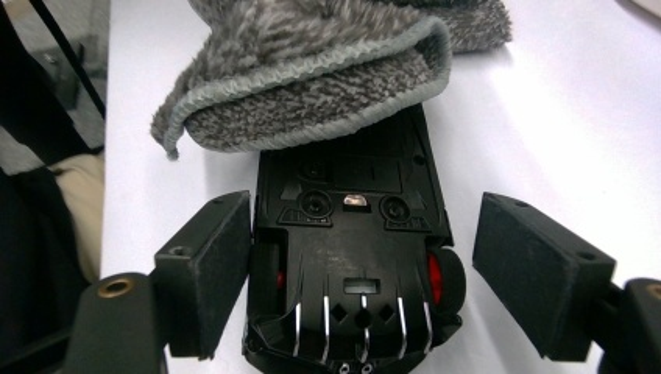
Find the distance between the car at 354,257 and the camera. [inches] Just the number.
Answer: 3.5
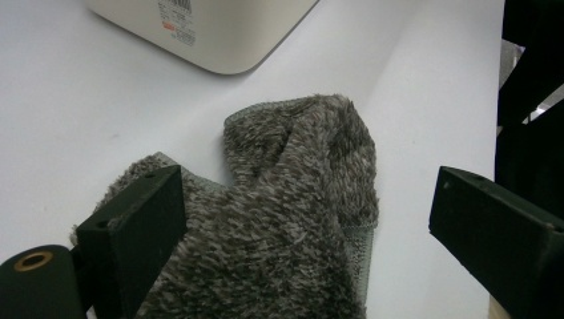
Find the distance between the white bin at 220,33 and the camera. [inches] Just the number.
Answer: 7.3
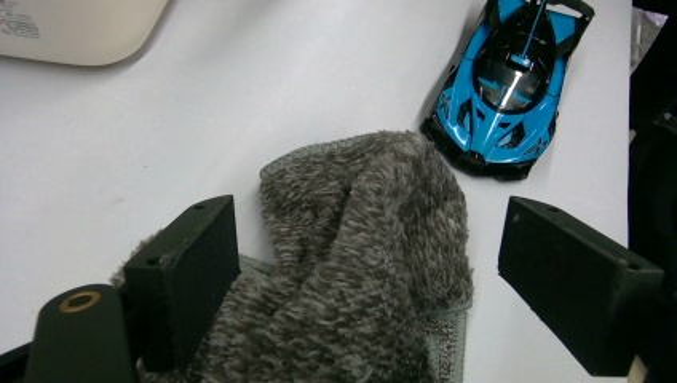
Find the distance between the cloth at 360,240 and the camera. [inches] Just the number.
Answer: 4.0
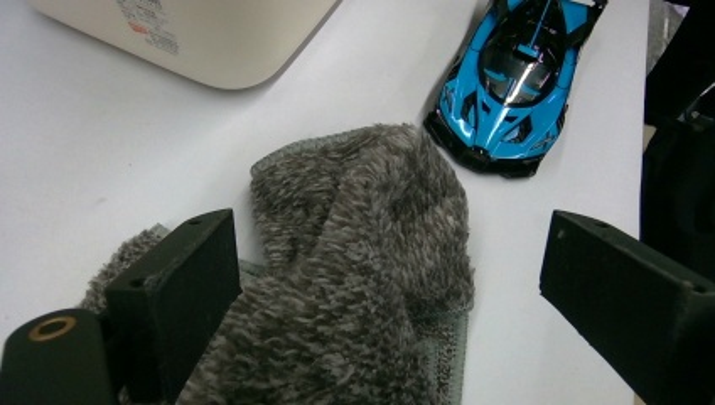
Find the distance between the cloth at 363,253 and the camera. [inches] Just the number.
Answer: 3.9
